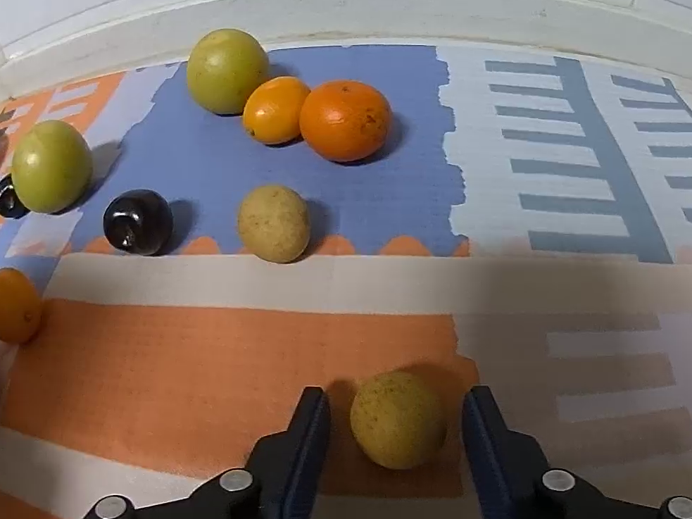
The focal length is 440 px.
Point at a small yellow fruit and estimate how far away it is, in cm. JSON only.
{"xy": [397, 419], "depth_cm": 10.4}
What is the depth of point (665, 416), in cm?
12.3
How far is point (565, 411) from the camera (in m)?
0.13
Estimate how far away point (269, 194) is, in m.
0.15
